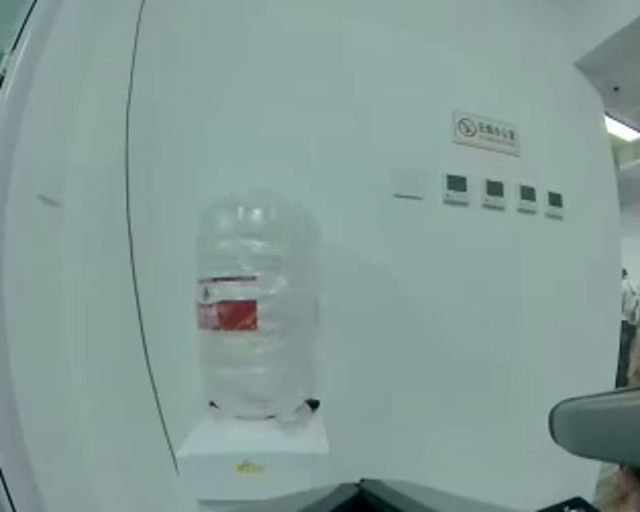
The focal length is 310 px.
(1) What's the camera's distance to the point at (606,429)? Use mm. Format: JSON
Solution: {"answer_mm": 81}
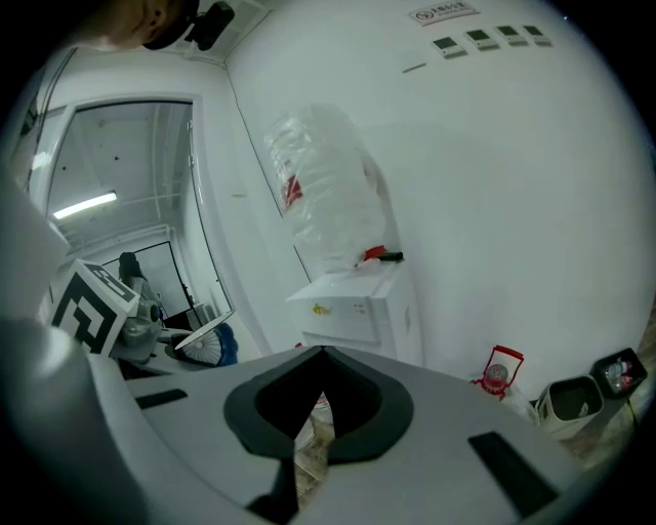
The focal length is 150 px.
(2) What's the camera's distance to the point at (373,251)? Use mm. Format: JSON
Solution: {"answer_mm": 354}
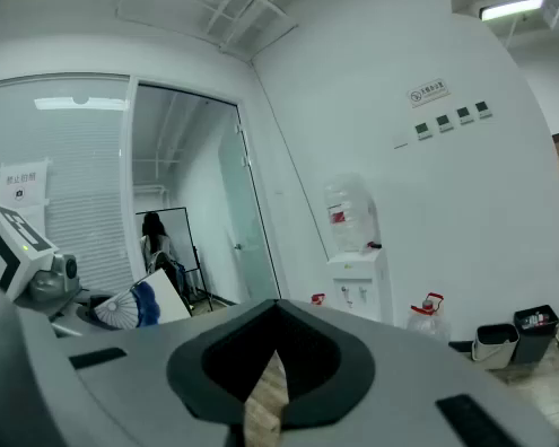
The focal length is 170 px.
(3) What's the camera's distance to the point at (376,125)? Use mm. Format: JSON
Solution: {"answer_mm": 918}
